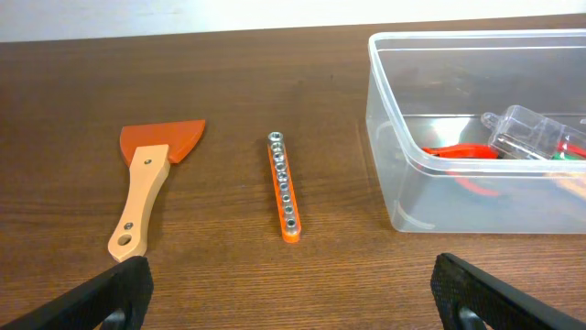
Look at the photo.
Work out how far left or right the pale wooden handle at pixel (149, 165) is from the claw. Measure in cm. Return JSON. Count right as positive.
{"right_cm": -14.3}

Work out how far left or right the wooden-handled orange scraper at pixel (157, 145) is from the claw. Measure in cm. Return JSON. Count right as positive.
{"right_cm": -14.5}

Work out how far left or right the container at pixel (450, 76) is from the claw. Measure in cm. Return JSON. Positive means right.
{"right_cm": 16.6}

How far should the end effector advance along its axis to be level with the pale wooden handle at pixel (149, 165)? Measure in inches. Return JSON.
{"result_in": 7.6}

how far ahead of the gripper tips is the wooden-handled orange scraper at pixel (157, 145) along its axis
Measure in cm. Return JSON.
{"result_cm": 22.3}

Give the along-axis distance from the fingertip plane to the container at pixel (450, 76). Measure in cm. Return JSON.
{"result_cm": 25.3}

